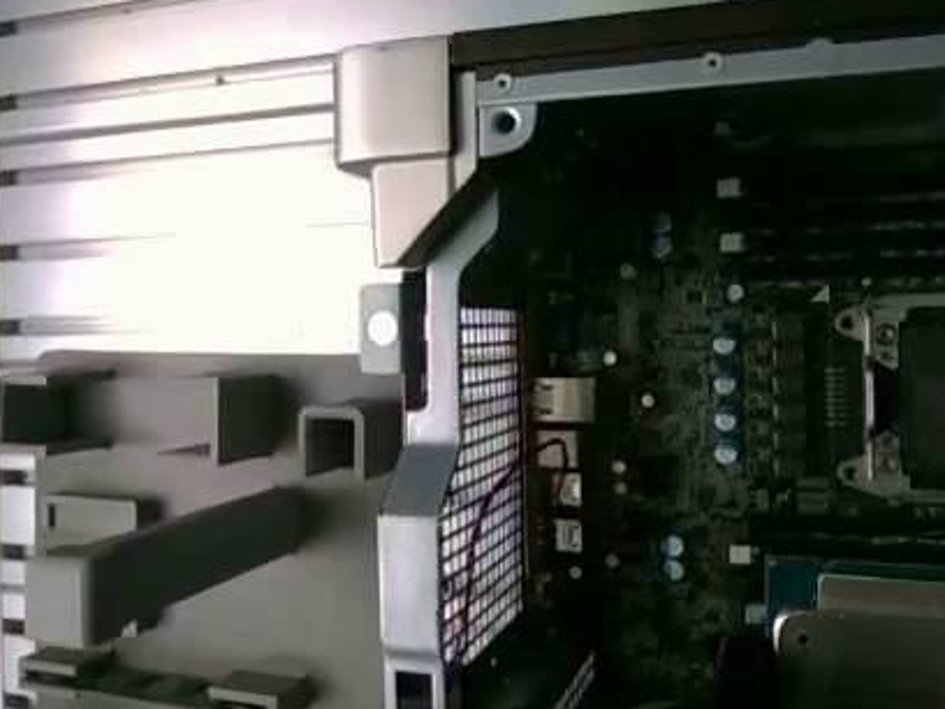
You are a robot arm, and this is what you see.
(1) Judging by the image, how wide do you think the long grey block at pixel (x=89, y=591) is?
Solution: about 1.0 in
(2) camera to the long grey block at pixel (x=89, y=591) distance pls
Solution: about 10.1 in
